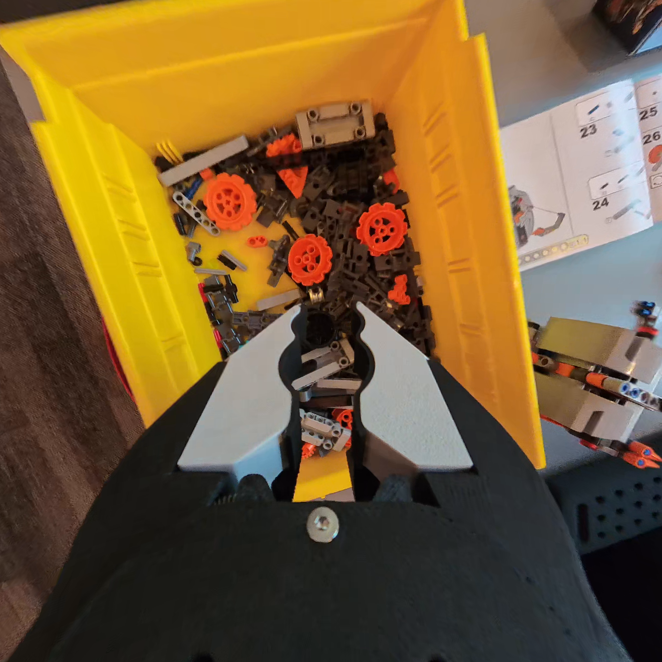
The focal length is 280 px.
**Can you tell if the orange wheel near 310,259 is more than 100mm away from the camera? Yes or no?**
yes

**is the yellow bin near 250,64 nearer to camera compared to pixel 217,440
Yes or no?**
no

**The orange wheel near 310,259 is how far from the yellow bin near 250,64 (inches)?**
about 4.6in

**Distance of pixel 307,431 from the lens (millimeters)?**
about 227mm

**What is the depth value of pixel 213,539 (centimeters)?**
about 4.8cm

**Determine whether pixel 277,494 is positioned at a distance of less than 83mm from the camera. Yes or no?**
no

